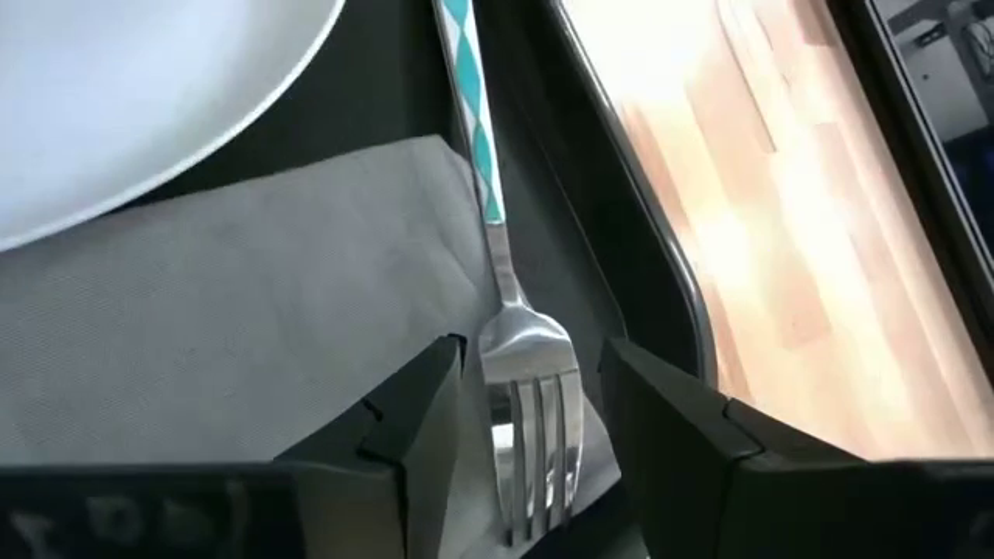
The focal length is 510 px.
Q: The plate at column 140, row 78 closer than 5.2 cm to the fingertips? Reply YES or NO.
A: NO.
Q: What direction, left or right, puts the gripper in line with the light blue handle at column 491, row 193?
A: Left.
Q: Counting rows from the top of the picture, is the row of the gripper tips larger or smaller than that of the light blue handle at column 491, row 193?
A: Larger.
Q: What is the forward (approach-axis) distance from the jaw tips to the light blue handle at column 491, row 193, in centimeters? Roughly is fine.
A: Roughly 6 cm.
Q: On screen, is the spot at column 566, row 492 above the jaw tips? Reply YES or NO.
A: NO.
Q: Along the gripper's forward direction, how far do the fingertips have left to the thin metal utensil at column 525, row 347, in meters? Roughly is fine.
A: Roughly 0.03 m.
